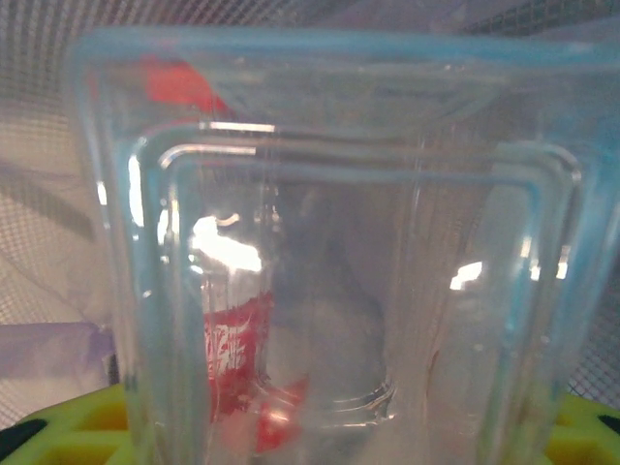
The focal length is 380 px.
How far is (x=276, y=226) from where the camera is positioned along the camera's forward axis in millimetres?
152

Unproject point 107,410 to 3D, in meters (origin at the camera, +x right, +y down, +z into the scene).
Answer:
(-0.038, 0.032, 0.069)

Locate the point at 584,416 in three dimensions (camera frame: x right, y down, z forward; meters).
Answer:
(0.046, 0.030, 0.063)

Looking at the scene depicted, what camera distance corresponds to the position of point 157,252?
0.145 metres

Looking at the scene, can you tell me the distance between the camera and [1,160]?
14.7cm

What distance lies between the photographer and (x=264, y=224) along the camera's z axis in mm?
152

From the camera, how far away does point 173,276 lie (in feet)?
0.477

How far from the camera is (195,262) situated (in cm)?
14.7

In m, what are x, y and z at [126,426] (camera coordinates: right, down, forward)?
(-0.035, 0.036, 0.071)

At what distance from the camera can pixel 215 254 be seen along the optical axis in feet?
0.485

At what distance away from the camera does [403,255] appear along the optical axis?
167 mm

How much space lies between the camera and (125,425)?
71mm
